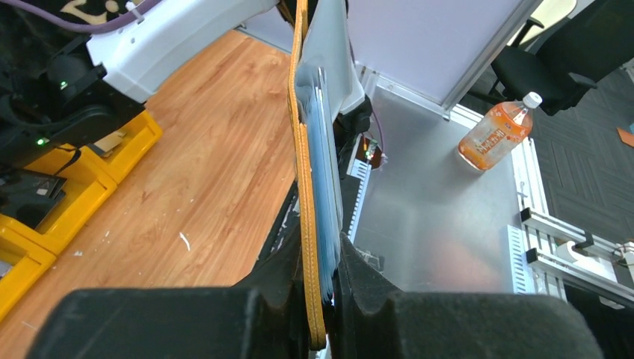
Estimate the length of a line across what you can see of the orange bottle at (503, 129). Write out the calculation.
Actual size: about 9.6 cm
Endpoints: (487, 113), (518, 144)
Size in pixels = sqrt((518 - 487)^2 + (144 - 113)^2) = 44 px
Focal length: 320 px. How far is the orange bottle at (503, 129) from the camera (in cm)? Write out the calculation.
Distance from the camera = focal length * actual size / size in pixels = 320 * 9.6 / 44 = 69.8 cm
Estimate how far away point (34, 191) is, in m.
0.44
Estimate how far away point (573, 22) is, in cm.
207.4
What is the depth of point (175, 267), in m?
0.46
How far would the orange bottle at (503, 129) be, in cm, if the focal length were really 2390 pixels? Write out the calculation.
Distance from the camera = focal length * actual size / size in pixels = 2390 * 9.6 / 44 = 521.5 cm
